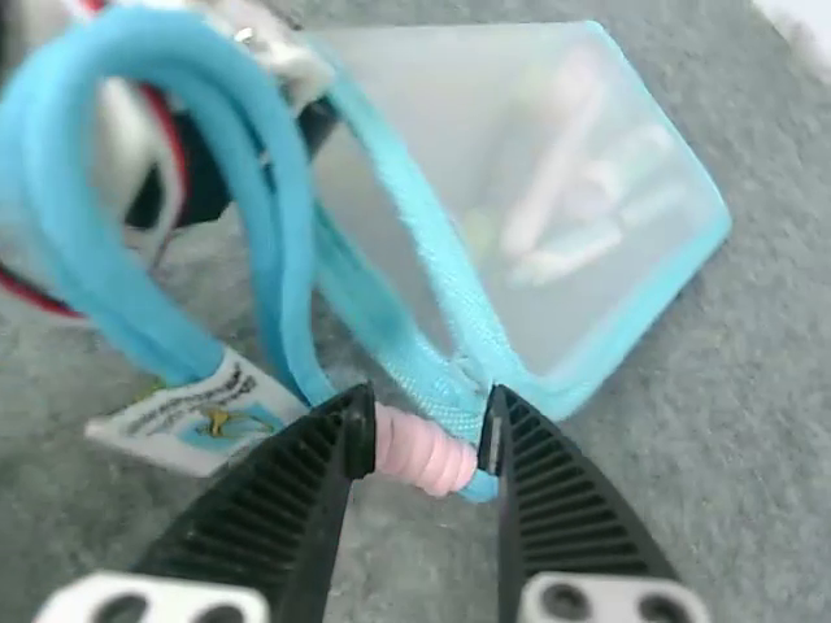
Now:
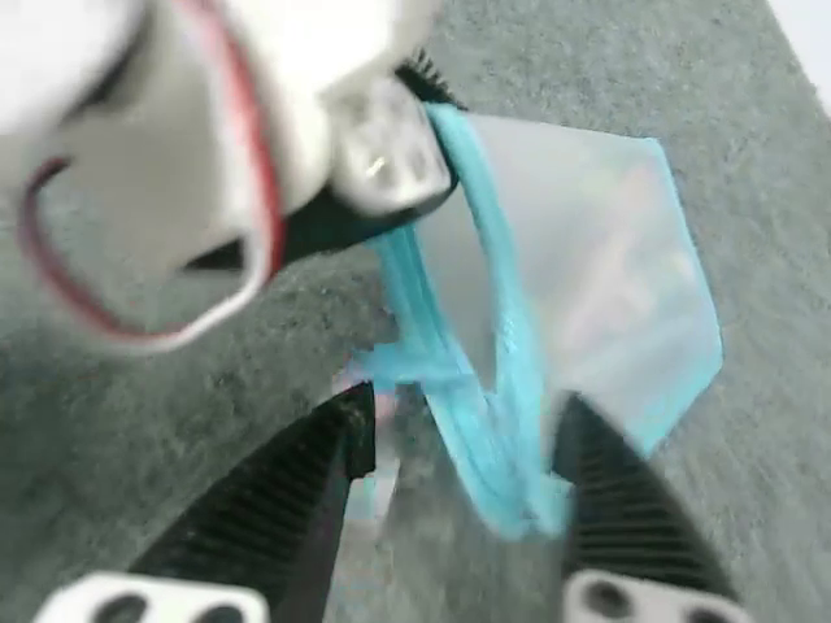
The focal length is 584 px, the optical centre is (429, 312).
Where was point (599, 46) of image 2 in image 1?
out of view
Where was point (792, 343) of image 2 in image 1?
[786, 268]
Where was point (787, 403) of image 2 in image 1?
[796, 334]
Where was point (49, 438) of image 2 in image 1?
out of view
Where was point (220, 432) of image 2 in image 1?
[146, 520]
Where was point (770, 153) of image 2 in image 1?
[714, 70]
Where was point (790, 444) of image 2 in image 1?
[810, 379]
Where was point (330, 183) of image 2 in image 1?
moved
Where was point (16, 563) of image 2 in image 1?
out of view
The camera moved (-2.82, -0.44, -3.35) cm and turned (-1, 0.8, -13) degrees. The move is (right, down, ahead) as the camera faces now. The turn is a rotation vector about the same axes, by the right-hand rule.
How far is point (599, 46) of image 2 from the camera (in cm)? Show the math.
Same point in image 1: out of view, so can't triangulate
Depth: about 33.3 cm
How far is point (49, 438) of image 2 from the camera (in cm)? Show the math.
Same point in image 1: out of view, so can't triangulate
Depth: about 21.3 cm
